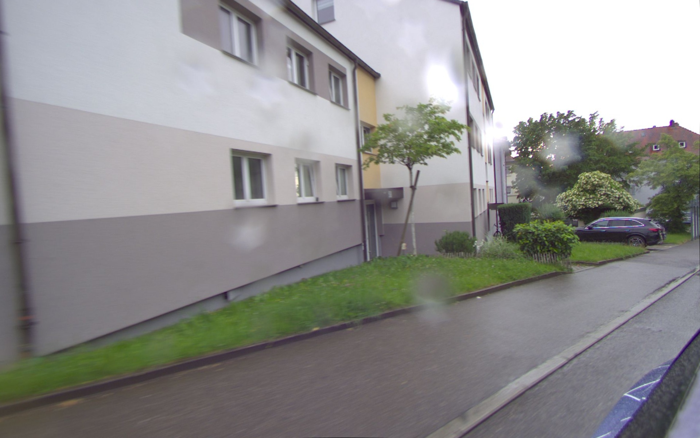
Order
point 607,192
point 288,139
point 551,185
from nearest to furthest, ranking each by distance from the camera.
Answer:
point 288,139 < point 607,192 < point 551,185

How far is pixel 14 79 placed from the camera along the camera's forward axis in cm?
379

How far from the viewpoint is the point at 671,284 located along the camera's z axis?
8328 millimetres

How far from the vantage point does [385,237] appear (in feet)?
46.4

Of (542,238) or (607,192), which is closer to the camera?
(542,238)

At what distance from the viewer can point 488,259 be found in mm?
8903

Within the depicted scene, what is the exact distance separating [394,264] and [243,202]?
3.47 m

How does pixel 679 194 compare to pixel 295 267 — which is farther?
pixel 679 194

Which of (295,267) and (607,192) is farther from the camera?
(607,192)

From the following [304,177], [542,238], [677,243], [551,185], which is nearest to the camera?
[304,177]

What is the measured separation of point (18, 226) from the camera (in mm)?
3694

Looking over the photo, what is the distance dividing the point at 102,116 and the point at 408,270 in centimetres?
567

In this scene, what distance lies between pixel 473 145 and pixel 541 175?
104 feet

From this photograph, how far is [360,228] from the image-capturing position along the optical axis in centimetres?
1195

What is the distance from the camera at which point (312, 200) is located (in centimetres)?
920

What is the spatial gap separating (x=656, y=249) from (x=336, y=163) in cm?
1651

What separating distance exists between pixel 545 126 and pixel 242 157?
42064mm

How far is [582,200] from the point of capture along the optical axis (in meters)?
27.7

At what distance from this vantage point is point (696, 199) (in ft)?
79.1

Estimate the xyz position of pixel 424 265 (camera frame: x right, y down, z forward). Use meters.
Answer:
(1.79, 1.11, 8.21)

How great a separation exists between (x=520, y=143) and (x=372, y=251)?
35947 millimetres

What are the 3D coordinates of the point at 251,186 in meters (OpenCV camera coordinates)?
(-1.92, -0.55, 7.40)

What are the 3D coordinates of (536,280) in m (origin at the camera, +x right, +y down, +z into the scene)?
(4.31, 1.43, 8.17)
